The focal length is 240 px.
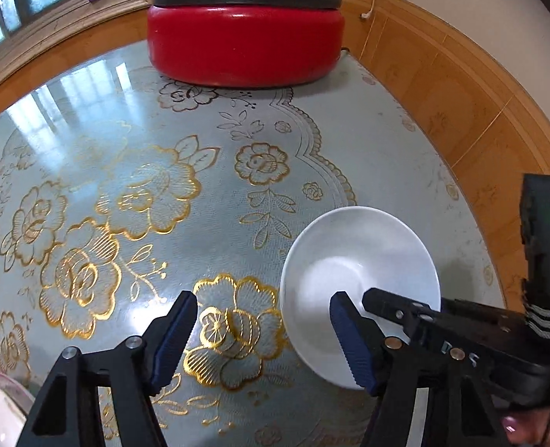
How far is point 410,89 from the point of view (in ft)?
2.96

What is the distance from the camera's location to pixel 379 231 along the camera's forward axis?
15.2 cm

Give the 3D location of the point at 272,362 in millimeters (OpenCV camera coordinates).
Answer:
(-1, 101, 154)

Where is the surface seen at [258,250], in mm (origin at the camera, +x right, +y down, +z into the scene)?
(-13, 22, 191)

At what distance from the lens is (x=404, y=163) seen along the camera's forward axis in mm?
264

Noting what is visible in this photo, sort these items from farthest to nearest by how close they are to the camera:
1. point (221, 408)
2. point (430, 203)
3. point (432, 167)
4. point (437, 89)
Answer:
point (437, 89), point (432, 167), point (430, 203), point (221, 408)

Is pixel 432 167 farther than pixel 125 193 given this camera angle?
Yes

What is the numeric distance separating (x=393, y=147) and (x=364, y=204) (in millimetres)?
116

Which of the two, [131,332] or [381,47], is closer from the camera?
[131,332]

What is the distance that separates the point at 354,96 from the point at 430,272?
29.3 centimetres

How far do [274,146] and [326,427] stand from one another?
0.27 meters

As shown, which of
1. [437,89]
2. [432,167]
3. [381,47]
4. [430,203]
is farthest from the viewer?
[381,47]

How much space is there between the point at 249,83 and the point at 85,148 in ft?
0.74

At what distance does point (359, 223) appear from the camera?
0.15m

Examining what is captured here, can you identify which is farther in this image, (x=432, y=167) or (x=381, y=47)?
(x=381, y=47)

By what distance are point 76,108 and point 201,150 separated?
0.27 metres

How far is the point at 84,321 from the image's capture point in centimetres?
14.0

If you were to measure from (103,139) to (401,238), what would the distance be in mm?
326

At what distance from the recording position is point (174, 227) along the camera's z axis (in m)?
0.19

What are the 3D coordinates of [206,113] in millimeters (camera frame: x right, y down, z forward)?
(-81, -133, 256)

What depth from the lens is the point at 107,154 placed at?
0.21 m

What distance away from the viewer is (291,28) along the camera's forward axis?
20.8 centimetres

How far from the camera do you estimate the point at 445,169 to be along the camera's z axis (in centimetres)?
27.8
